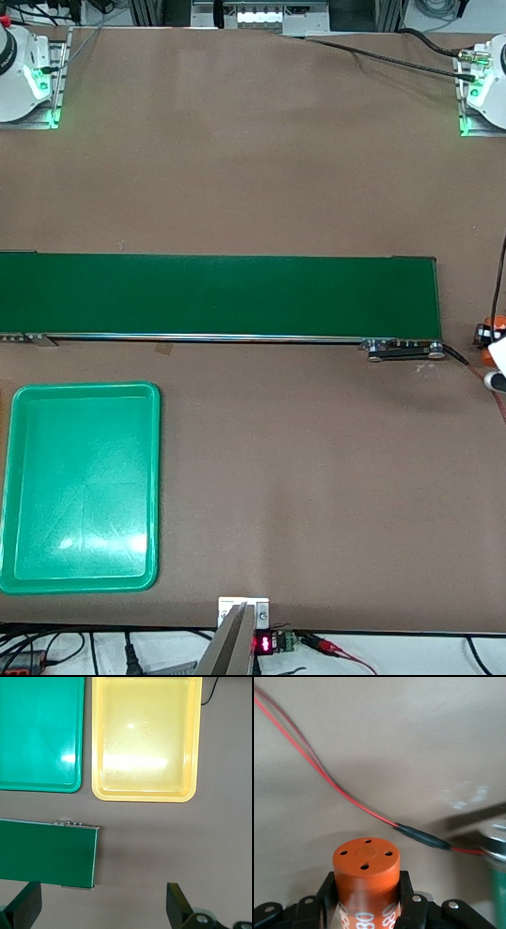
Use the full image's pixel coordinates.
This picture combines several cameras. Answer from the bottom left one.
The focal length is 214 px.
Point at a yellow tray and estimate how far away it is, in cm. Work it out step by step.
Location: (144, 737)
Opposite edges: (92, 739), (198, 740)
Apparent size = √((198 - 92)² + (740 - 739)²) = 106 px
Real size ≈ 26.8 cm
Distance = focal length × real size / apparent size = 214 × 26.8 / 106 = 54.1 cm
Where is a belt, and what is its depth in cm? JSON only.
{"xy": [16, 850], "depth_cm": 52.2}
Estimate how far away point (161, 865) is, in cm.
59.6
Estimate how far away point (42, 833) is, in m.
0.516
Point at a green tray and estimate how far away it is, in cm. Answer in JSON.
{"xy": [33, 732], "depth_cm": 55.8}
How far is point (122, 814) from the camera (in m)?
0.581
